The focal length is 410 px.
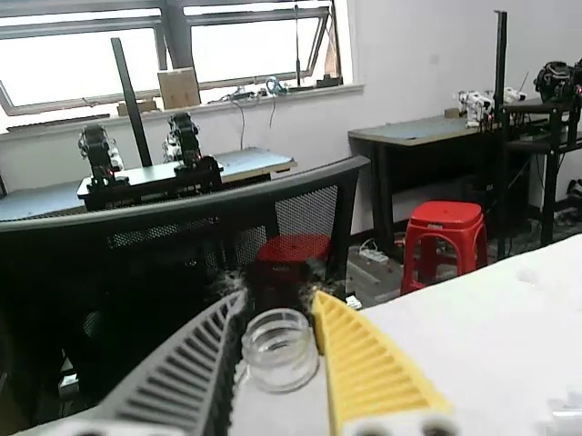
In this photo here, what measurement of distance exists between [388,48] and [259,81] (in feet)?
2.73

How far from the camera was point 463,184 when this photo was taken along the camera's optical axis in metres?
2.75

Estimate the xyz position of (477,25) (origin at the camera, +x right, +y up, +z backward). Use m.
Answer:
(1.204, 1.255, -2.671)

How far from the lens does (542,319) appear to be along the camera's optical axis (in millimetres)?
486

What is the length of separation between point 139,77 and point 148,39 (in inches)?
7.99

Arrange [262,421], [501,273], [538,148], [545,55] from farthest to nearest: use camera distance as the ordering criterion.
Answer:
[545,55]
[538,148]
[501,273]
[262,421]

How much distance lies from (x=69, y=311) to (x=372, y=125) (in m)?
2.36

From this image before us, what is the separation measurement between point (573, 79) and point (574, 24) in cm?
118.5

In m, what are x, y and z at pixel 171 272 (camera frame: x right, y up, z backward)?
(-0.167, -0.075, -0.569)

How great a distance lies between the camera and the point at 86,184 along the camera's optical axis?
4.059 feet

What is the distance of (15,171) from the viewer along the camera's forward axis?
2087 mm

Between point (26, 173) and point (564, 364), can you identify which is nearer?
point (564, 364)

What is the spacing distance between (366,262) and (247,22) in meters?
1.58

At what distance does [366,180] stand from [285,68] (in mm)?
873

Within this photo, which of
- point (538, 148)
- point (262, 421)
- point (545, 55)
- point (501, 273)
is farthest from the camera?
point (545, 55)

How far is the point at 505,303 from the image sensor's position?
1.726 feet

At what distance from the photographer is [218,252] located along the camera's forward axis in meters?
0.57

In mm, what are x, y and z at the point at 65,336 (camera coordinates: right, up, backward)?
(-337, -175, -614)

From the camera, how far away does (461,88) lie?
2.77 m

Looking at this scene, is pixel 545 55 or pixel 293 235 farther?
pixel 545 55

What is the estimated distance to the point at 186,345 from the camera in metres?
0.10

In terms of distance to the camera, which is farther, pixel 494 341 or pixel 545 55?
pixel 545 55

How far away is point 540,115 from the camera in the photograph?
203.0cm
